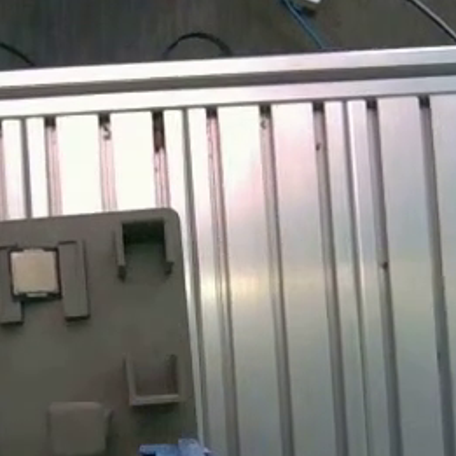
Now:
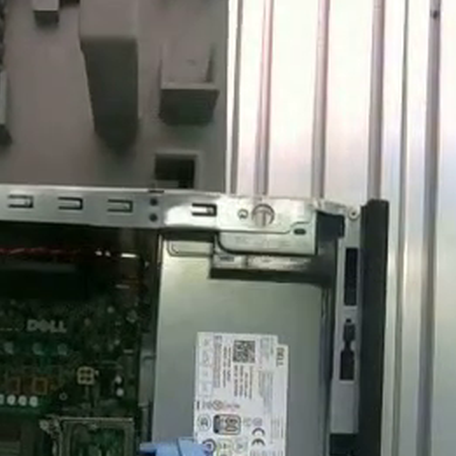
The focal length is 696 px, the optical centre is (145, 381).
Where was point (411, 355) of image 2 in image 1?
out of view
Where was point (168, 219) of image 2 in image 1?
out of view
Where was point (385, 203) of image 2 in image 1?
out of view
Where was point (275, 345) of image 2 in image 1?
out of view
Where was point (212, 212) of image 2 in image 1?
out of view
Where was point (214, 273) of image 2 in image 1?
out of view
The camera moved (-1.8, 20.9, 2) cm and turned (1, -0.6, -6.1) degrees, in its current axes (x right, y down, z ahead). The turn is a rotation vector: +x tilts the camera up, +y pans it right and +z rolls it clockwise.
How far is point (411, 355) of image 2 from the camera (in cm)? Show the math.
Same point in image 1: out of view, so can't triangulate
Depth by eye ≈ 48.4 cm
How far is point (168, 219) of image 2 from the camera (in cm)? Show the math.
Same point in image 1: out of view, so can't triangulate
Depth by eye ≈ 31.0 cm
